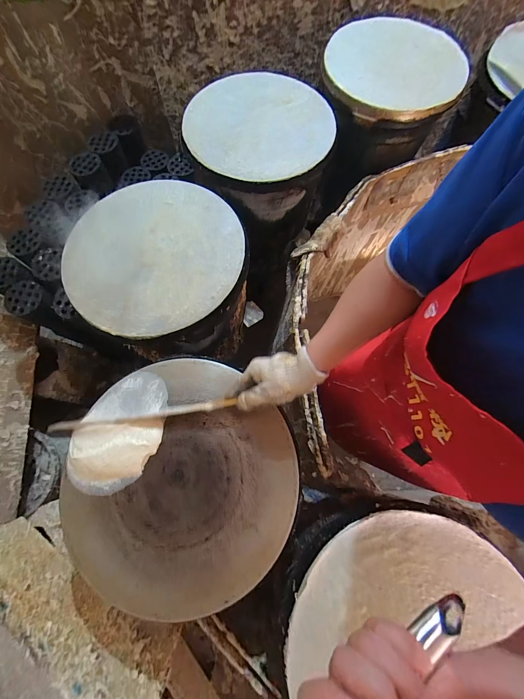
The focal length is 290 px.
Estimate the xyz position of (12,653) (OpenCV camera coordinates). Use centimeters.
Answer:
(-37.0, 44.4, 42.6)

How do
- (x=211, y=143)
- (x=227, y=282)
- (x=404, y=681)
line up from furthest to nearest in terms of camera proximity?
(x=211, y=143), (x=227, y=282), (x=404, y=681)

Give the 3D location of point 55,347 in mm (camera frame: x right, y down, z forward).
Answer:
(-751, -11, 993)

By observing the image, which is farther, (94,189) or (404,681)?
(94,189)

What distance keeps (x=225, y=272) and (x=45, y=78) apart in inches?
38.10

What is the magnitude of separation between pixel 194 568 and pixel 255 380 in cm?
29.2

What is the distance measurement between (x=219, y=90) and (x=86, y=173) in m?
0.477

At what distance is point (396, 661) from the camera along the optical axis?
0.667 ft

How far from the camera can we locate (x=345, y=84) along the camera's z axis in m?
0.762

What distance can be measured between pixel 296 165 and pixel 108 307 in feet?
1.777

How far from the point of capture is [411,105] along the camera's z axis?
35.05 inches

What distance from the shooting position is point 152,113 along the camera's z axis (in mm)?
993

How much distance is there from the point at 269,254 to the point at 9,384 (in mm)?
927

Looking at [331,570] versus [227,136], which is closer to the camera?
[331,570]

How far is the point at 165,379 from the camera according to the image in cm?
51.1

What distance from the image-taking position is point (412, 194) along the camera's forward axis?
95.2cm

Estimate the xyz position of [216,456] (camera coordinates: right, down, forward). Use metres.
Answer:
(-0.078, 0.175, 0.480)

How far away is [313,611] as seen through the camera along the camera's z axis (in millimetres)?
436

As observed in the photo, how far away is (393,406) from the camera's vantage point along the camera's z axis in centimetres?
45.6

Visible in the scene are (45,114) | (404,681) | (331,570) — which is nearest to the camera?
(404,681)

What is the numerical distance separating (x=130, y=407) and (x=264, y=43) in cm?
139.7

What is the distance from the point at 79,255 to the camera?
0.548 metres

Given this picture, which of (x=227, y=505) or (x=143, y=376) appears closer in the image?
(x=227, y=505)
